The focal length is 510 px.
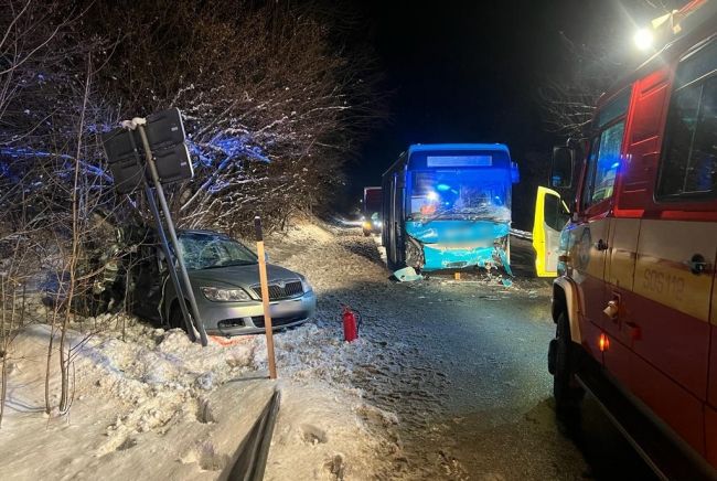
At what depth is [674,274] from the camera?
104 inches

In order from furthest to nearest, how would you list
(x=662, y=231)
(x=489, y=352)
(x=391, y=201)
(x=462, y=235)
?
(x=391, y=201)
(x=462, y=235)
(x=489, y=352)
(x=662, y=231)

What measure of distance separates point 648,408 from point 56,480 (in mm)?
3976

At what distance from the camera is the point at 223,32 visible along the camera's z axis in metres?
13.0

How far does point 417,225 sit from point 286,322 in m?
5.70

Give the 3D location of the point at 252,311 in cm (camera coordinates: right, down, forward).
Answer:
(-147, 98, 710)

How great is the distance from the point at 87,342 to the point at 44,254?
1185 millimetres

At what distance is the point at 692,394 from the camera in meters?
2.46

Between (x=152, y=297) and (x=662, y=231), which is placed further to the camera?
(x=152, y=297)

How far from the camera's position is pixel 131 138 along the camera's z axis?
237 inches

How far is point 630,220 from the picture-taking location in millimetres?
3375

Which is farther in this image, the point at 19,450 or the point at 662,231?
the point at 19,450

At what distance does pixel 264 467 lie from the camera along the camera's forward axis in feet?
11.4

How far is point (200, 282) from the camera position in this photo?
23.7 ft

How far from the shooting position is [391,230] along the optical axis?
636 inches

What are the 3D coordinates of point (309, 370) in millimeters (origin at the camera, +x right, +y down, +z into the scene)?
(-559, 1475, 5859)

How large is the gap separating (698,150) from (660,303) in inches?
32.8

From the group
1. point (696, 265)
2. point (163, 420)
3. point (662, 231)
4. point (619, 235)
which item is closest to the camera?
point (696, 265)

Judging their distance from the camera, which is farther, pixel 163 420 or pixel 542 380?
pixel 542 380

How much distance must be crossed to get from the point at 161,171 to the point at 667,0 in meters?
12.0

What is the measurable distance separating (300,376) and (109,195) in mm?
6904

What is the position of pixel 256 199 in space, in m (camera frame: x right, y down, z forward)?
(-3.12, -1.26, 15.73)

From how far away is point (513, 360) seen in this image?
21.6ft
